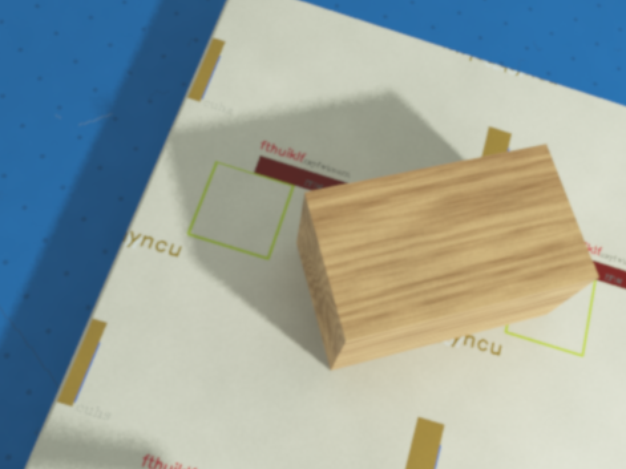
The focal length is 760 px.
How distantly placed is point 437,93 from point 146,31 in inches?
3.89

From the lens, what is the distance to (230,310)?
0.672ft

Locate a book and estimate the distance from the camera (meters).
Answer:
[243,392], 0.197 meters

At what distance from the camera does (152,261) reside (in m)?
0.208

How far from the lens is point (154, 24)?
25.8 centimetres

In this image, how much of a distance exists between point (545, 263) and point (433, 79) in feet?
0.268

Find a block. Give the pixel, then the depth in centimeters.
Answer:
(439, 253), 17.8 centimeters

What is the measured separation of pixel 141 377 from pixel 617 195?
148mm

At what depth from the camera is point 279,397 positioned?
0.648 ft

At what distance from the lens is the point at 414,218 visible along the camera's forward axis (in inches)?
7.10

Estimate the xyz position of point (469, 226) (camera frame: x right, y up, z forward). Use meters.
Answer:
(0.038, 0.002, 0.181)

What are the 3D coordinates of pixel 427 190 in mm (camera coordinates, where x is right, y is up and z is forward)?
(28, 11, 183)

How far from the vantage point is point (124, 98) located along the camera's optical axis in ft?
0.812

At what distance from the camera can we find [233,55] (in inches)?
9.17

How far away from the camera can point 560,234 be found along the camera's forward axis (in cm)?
18.2
